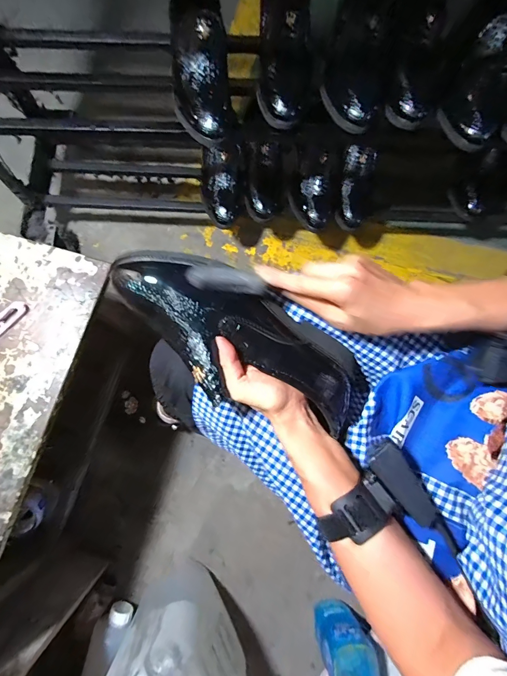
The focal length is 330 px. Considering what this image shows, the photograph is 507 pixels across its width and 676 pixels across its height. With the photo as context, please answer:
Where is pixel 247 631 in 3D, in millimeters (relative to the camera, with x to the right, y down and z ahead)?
(-17, 622, 724)

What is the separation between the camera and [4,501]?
0.39 metres

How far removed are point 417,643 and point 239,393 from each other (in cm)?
22.1

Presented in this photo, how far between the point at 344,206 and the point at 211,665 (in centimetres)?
89.0

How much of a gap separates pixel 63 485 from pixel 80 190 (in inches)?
30.47

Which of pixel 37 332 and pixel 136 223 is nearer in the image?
pixel 37 332

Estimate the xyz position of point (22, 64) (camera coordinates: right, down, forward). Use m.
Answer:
(-0.479, -0.565, 0.626)

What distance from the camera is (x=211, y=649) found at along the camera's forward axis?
541 mm

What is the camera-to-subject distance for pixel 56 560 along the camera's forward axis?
2.014 ft

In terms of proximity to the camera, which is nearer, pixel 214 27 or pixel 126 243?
pixel 214 27

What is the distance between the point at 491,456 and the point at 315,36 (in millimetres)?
646

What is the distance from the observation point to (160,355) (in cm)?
40.3

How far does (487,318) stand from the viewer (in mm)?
307

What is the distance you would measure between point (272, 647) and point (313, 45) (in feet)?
3.76

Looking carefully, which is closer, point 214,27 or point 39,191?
point 214,27

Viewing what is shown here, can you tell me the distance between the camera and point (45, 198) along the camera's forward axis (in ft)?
2.46

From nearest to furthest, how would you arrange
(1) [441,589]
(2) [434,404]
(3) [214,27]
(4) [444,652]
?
1. (4) [444,652]
2. (1) [441,589]
3. (2) [434,404]
4. (3) [214,27]

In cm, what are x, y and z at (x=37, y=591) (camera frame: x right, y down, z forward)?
(-37.1, 42.9, 54.7)

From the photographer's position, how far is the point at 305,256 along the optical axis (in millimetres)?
920

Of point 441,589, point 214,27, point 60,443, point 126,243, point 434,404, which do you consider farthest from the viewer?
point 126,243

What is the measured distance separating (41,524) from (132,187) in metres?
0.86

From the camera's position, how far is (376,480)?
1.034ft

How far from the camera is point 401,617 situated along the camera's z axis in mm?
265
